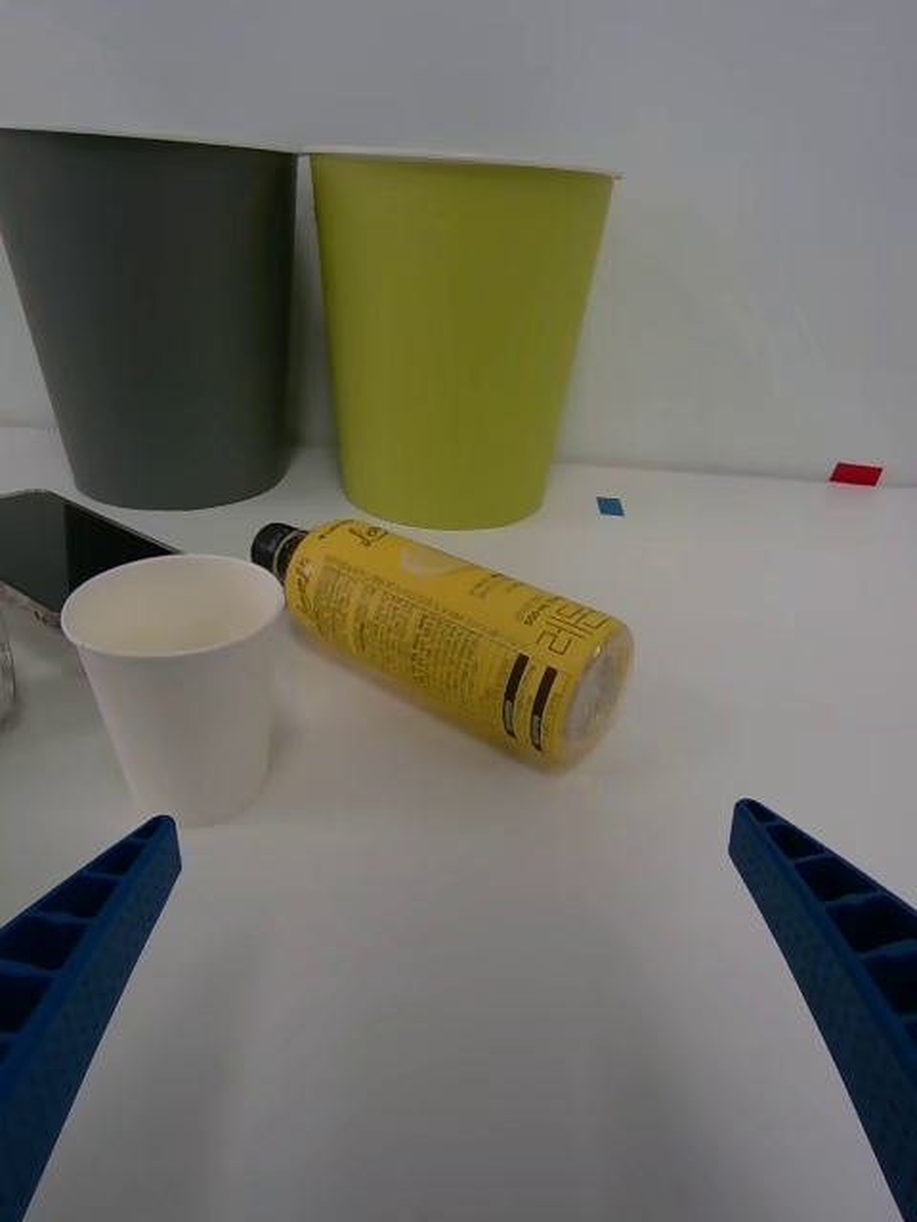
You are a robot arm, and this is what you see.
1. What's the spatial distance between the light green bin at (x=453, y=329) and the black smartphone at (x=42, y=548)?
Somewhere around 26.4 cm.
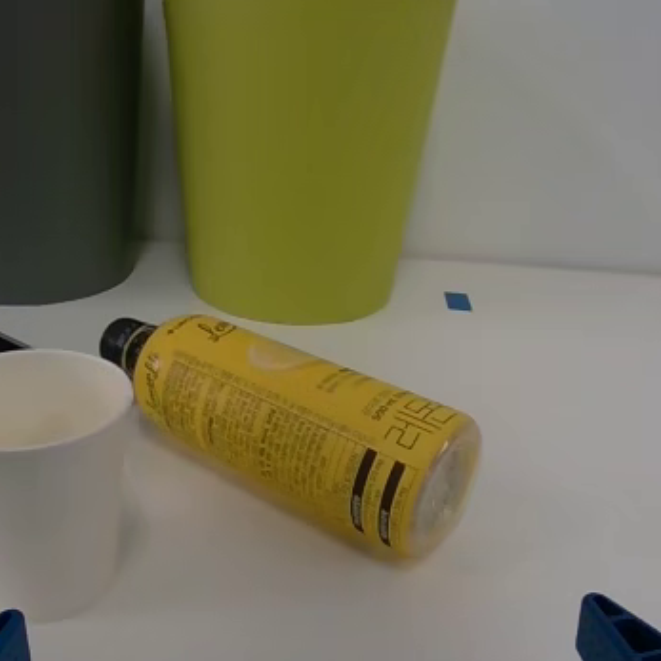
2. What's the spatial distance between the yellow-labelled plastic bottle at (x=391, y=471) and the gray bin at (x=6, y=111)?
Somewhere around 34.4 cm.
